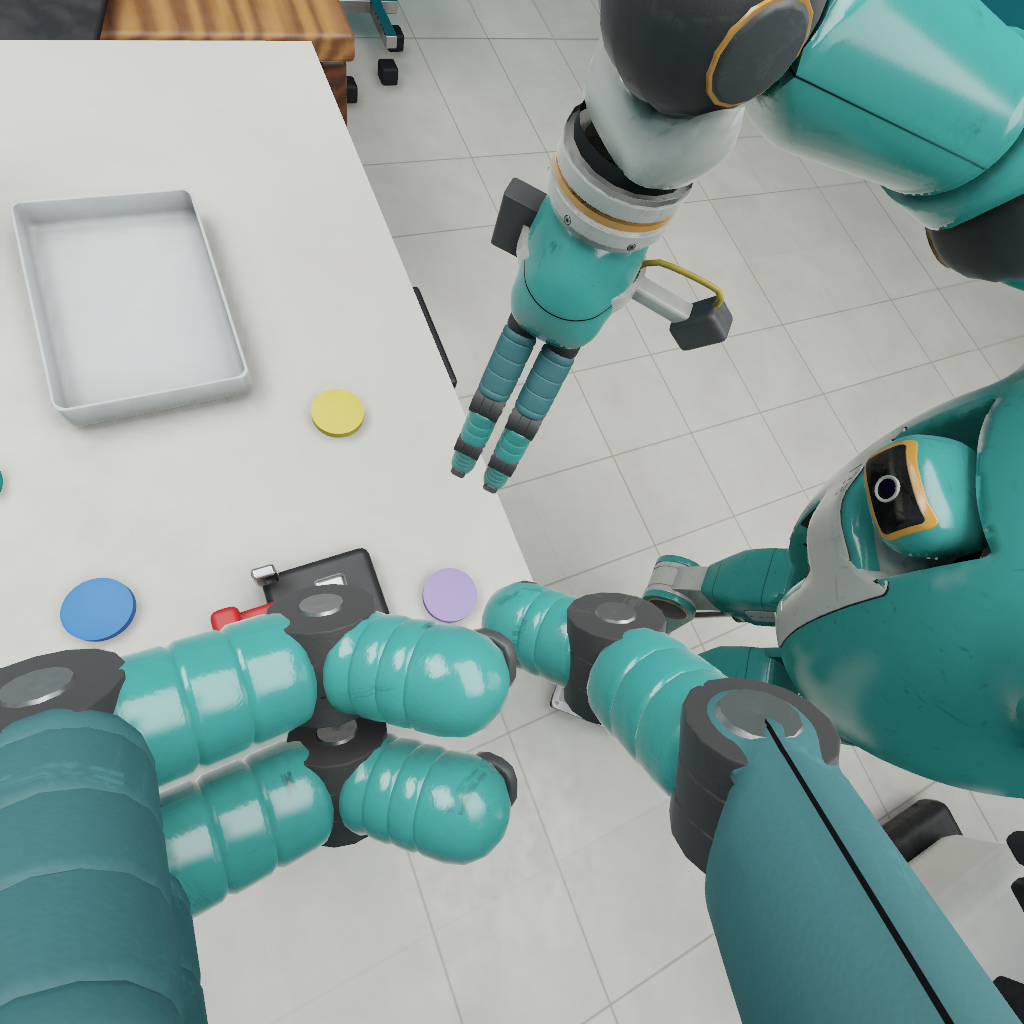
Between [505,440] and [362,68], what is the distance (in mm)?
2363

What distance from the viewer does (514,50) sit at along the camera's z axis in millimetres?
2301

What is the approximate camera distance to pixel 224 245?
0.588 metres

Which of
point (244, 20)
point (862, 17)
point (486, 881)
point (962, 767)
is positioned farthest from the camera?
point (486, 881)

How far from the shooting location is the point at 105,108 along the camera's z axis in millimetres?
609

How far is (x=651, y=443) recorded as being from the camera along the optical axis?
1.805 metres

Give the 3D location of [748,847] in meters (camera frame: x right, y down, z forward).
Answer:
(0.025, 0.036, 0.062)

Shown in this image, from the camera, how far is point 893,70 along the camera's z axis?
0.677 feet

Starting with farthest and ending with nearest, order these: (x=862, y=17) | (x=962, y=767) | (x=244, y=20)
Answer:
(x=244, y=20) → (x=962, y=767) → (x=862, y=17)

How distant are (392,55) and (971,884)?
299.5 centimetres

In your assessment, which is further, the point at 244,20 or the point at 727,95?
the point at 244,20

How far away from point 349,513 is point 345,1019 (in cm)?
118.7

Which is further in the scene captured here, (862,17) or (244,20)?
(244,20)

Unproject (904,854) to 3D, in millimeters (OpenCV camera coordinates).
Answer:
(982, 857, 1450)

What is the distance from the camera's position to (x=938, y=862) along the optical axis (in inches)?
53.92

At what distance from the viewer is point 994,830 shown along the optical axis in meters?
1.636

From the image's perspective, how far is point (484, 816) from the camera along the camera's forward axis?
8.5 cm

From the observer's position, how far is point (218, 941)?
44.65 inches

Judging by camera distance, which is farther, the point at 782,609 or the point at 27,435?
the point at 782,609

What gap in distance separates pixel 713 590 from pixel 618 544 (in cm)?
62.9

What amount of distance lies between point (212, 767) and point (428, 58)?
2.461m

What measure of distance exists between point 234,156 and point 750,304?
1.948 m

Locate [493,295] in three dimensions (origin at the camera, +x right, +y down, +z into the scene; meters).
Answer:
(-0.059, -0.692, 1.852)
